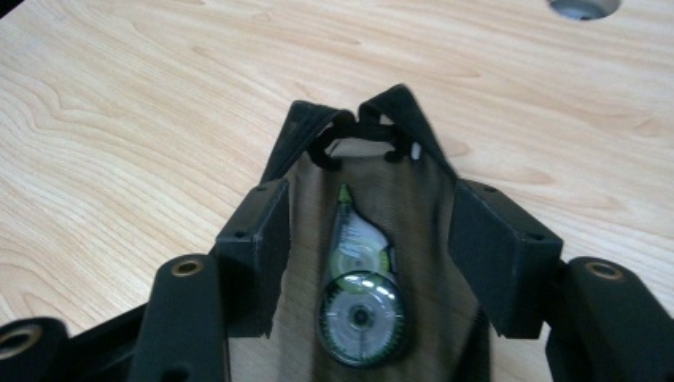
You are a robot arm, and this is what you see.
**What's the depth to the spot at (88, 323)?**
Roughly 20.9 centimetres.

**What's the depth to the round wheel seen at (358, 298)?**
Roughly 17.0 centimetres.

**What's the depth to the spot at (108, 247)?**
Roughly 23.1 centimetres.

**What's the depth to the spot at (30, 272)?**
Roughly 23.2 centimetres.

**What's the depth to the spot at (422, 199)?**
Roughly 21.0 centimetres.

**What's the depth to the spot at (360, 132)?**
Roughly 19.9 centimetres.

